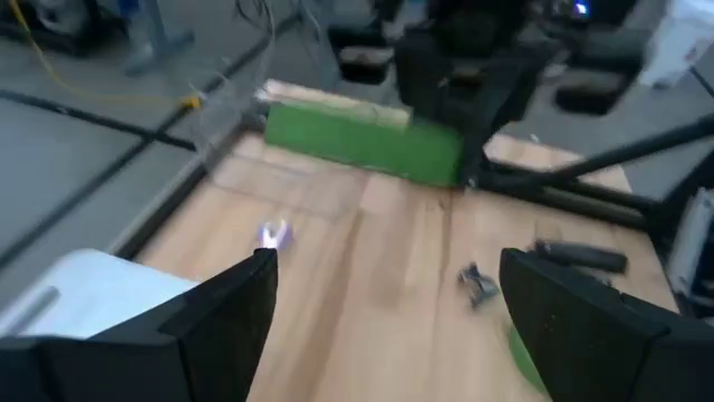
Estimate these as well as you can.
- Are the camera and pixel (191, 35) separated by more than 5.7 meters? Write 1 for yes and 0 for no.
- 0
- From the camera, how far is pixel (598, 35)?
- 0.20 meters
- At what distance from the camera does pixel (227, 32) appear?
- 2.92 meters
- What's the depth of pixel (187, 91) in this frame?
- 2.28 meters
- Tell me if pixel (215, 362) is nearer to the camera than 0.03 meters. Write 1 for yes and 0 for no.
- 0
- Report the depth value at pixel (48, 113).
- 1.97 meters
